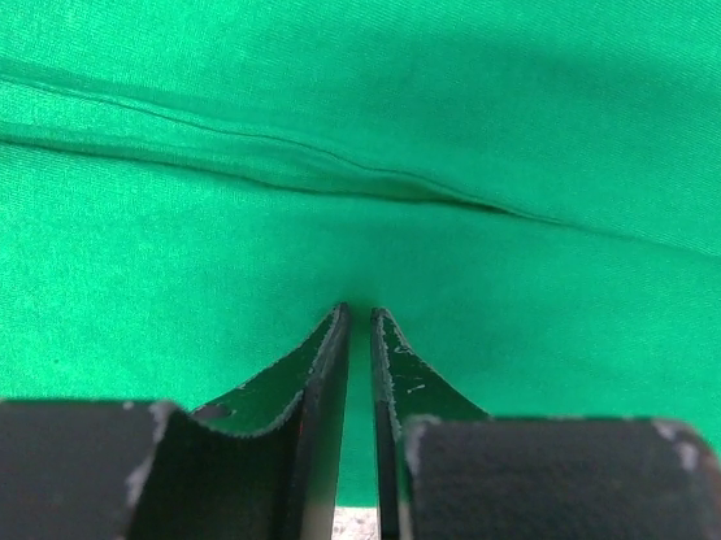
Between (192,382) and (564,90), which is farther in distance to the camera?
(192,382)

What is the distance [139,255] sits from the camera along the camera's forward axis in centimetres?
14.1

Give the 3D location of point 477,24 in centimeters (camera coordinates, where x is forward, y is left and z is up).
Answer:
(12.7, -3.0, 6.3)

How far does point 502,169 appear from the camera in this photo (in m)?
0.142

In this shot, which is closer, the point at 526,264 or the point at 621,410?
the point at 526,264

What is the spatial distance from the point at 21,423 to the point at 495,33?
131mm

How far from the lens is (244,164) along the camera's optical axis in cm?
13.4

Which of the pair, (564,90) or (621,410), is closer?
(564,90)

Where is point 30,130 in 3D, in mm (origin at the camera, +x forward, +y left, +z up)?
(125, 81, 34)

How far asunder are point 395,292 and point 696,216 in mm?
96

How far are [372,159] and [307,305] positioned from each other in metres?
0.047

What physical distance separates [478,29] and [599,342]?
108 mm

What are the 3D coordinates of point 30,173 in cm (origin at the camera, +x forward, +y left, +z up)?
(13.0, 8.4, 2.5)

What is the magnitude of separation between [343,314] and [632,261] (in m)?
0.095

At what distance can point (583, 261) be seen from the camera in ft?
0.514

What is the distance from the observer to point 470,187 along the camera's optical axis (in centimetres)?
14.2

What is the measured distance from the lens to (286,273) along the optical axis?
14.7 centimetres

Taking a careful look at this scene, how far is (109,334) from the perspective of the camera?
0.148 m

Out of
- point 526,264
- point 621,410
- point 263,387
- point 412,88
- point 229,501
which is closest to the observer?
point 229,501

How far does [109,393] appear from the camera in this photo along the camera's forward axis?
0.509 ft

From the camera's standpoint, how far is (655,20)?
0.429 feet

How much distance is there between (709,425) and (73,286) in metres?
0.223

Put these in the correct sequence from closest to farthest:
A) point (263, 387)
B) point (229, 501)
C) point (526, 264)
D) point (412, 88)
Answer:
1. point (229, 501)
2. point (263, 387)
3. point (412, 88)
4. point (526, 264)
